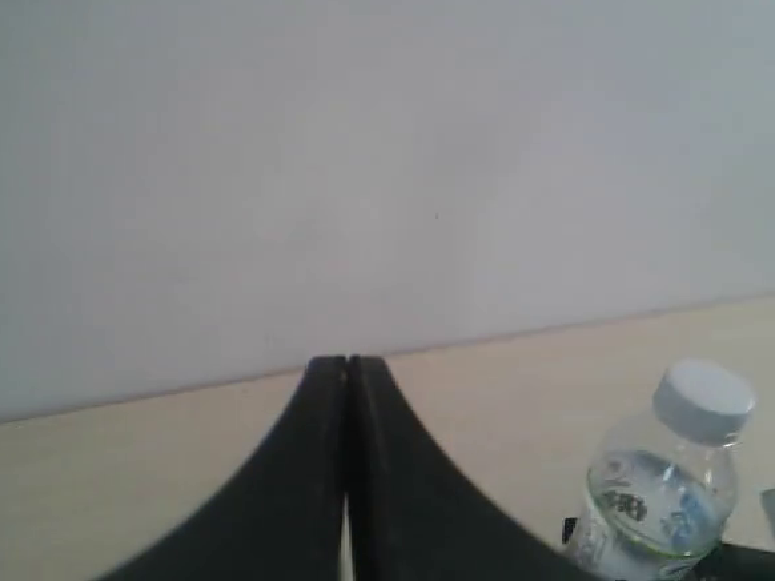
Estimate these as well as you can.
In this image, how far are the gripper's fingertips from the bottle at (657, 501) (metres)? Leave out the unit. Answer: 0.284
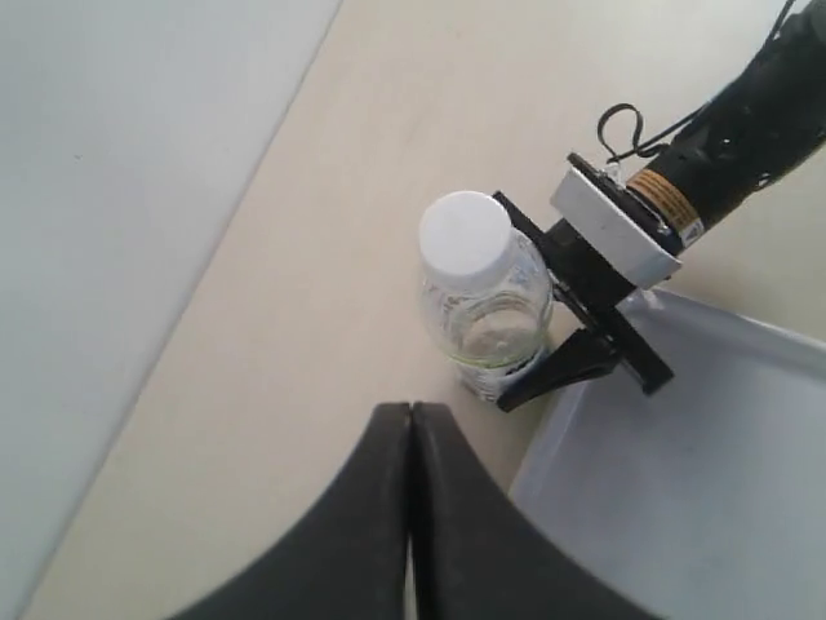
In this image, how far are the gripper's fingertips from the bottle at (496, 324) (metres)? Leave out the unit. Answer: 0.186
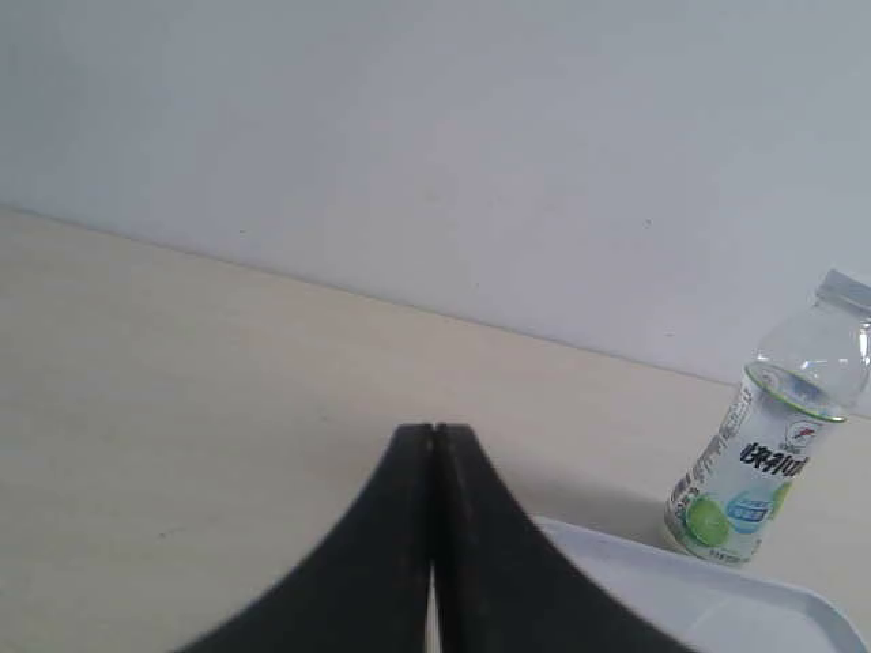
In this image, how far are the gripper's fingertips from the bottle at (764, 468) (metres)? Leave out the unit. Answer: 0.405
